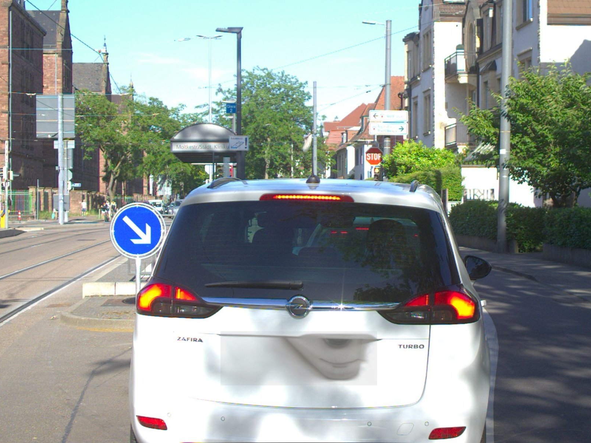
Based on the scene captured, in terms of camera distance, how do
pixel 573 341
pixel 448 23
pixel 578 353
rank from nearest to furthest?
1. pixel 578 353
2. pixel 573 341
3. pixel 448 23

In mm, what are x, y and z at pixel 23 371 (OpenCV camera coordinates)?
(-2426, 1332, 11292)

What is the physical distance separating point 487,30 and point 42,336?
52232 millimetres

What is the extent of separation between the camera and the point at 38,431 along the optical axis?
27.4 ft

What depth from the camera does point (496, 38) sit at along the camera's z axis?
62448 millimetres

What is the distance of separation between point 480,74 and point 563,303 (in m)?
45.3

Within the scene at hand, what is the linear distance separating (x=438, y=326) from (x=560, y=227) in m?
25.2

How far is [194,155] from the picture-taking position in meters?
35.6

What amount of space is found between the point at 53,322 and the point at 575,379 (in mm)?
6734

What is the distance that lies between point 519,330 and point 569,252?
15.0 meters

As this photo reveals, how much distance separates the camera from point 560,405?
9.81m

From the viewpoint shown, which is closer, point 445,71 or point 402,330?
point 402,330

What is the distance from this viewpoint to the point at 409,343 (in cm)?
579

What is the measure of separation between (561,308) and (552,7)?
1294 inches

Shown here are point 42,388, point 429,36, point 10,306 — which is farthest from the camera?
point 429,36

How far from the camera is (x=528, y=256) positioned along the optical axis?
32.1m

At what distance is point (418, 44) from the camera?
249ft

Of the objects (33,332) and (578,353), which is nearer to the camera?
(578,353)

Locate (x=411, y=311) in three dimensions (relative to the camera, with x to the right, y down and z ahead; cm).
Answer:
(54, 42, 589)

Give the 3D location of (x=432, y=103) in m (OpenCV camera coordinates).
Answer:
(7.73, -6.61, 71.20)

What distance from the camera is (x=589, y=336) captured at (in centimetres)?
1486

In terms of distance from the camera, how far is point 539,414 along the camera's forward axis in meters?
9.50

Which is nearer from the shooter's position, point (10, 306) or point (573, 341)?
point (573, 341)
